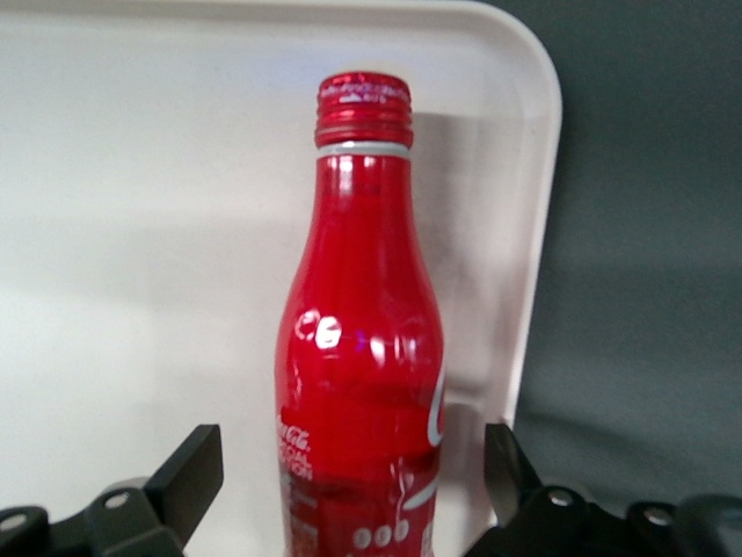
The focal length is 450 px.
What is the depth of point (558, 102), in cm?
14.9
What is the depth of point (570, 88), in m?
0.155
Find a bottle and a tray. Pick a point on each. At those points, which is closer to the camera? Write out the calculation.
Bottle: at (359, 351), depth: about 12.3 cm
Tray: at (158, 118), depth: about 17.8 cm
Depths: 12.3 < 17.8
Closer to the camera: bottle
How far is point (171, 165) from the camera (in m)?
0.180
